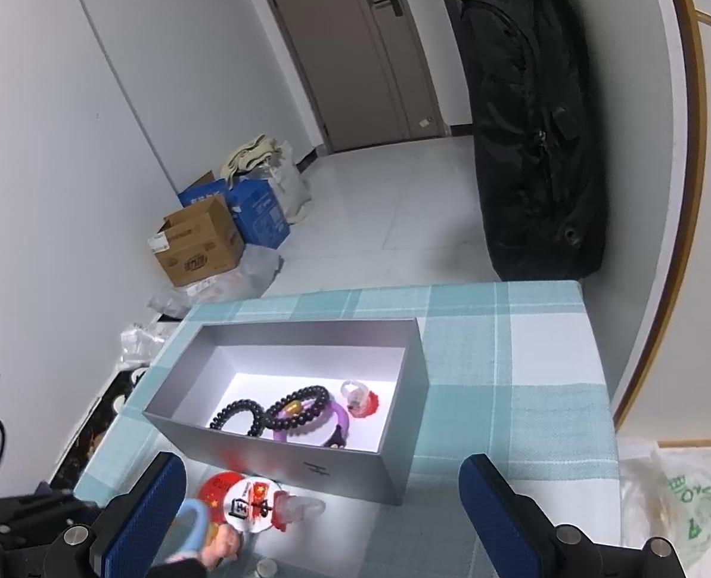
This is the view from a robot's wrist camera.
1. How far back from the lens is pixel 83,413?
86.2 centimeters
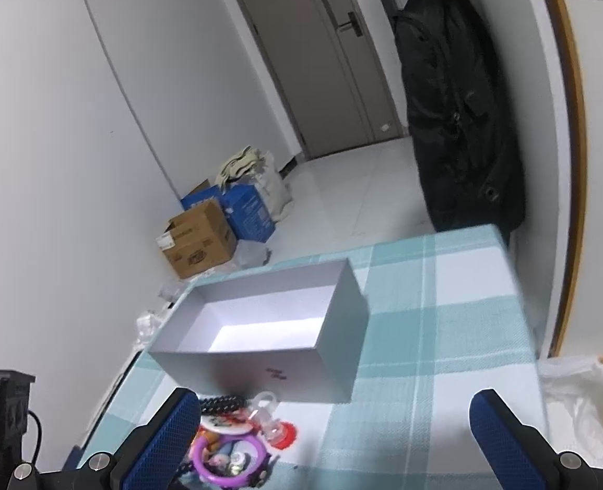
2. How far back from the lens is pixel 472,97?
35.7 centimeters
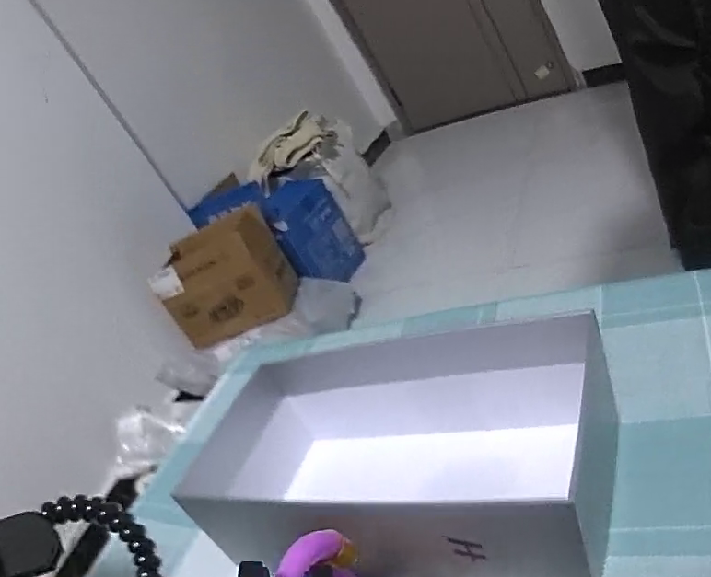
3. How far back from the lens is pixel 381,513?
18.2 centimeters
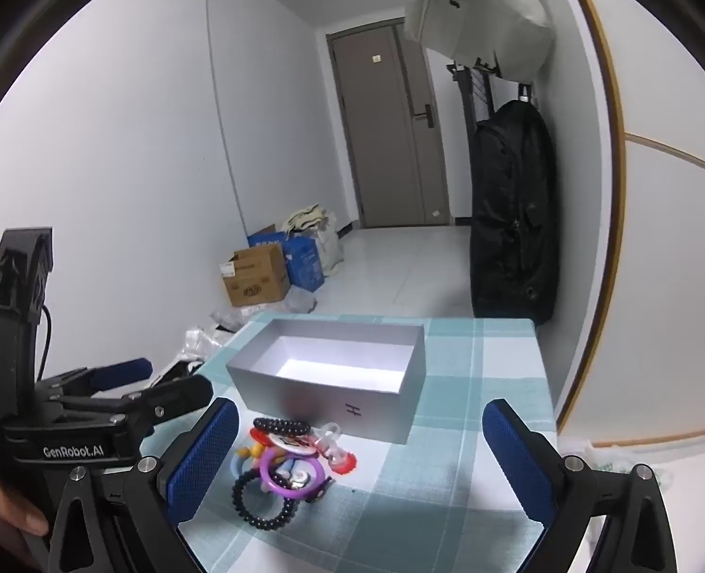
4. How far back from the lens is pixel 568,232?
37.5 centimeters
